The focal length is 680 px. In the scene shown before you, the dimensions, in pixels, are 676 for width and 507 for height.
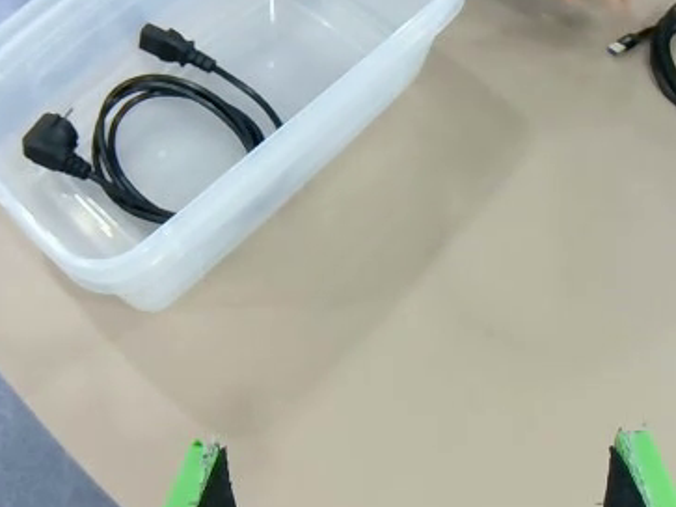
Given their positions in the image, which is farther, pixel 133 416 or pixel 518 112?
pixel 518 112

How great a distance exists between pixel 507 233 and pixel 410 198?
0.075m

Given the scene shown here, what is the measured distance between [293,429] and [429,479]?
0.301 ft

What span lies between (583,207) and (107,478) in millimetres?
391

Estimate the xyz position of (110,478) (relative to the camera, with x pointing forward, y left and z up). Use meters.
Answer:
(0.400, 0.148, -0.141)

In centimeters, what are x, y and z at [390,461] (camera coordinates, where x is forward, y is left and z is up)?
(41.1, -3.1, -13.1)

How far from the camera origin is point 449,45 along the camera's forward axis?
548 mm

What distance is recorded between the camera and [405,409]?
425mm

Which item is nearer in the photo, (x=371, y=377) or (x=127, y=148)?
(x=371, y=377)

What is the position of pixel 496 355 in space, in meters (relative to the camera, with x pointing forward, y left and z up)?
(0.441, -0.106, -0.068)

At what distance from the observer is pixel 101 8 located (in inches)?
17.72

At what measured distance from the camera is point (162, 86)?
0.480m

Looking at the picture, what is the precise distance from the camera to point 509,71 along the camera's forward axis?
540 millimetres

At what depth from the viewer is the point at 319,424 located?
16.49 inches

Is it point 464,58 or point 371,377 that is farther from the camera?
point 464,58

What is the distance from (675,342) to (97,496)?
1.117 m

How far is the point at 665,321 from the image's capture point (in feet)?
1.488

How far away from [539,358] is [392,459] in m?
0.122

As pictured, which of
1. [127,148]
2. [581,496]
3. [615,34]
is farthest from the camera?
[615,34]

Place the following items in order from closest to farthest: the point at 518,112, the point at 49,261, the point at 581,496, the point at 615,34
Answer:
the point at 581,496 → the point at 49,261 → the point at 518,112 → the point at 615,34

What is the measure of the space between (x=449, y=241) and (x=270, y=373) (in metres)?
0.156

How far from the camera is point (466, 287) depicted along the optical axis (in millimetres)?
460

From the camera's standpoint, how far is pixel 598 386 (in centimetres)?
43.3
